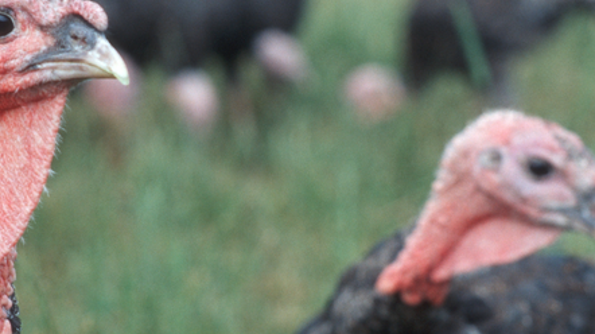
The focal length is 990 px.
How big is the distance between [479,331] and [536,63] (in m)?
4.25

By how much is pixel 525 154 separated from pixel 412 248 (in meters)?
0.31

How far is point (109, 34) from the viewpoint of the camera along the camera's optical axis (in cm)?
158

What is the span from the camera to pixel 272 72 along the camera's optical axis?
5487 millimetres

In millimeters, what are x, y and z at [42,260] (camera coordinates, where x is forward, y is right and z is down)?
(3531, -917, 337)

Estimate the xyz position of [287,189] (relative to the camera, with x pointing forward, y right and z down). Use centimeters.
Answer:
(428, -4, 10)

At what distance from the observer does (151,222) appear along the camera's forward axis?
3.49m

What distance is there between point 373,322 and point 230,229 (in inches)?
80.2

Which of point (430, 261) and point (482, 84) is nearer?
point (430, 261)

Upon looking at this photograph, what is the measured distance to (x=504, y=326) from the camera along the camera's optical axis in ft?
6.96

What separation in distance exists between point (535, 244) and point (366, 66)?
4202mm

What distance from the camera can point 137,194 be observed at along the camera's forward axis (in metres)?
3.93

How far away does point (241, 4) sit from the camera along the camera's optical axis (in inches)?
221

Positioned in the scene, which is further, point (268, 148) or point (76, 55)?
point (268, 148)

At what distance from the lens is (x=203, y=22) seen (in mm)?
5395

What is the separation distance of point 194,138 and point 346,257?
60.4 inches

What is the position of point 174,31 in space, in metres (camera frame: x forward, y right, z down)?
(5.33, -0.66, -0.73)

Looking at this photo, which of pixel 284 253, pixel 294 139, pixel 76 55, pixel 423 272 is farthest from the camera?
pixel 294 139

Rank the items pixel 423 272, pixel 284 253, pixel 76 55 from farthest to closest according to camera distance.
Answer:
pixel 284 253 → pixel 423 272 → pixel 76 55

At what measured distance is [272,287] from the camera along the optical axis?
142 inches

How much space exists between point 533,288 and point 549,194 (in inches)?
13.4

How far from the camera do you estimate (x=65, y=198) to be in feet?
12.8

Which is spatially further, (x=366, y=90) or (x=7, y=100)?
(x=366, y=90)
